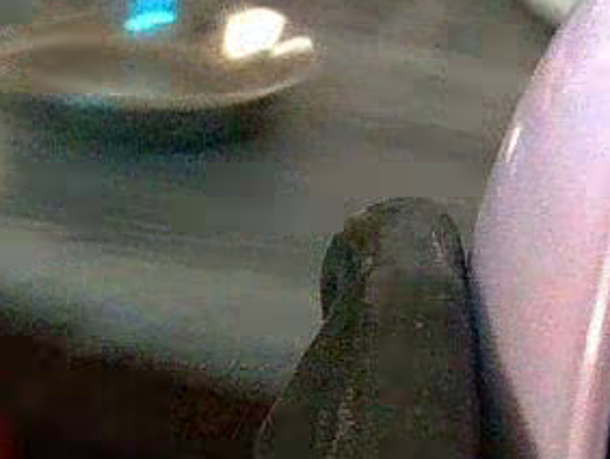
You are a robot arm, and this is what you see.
Give an estimate of the distance between the spot at <442, 325> and the spot at <217, 133>. Measure in cm. -> 28.3
Depth to the spot at <234, 1>, please. Measure in cm. -> 41.3
How big is the depth gap between the spot at <429, 122> and the spot at <217, 133> in cm? -> 6.8
Which sits in front relative to the camera, the spot at <11, 61> or the spot at <368, 63>? -> spot at <11, 61>
Can you estimate how far the spot at <429, 122> is from the spot at <234, 1> in cm? -> 10.8
How far are the spot at <351, 403> and the spot at <368, 63> from each other in cm? -> 42.6
How far off is the spot at <351, 403> from whoever took this picture in cm? -> 6.4
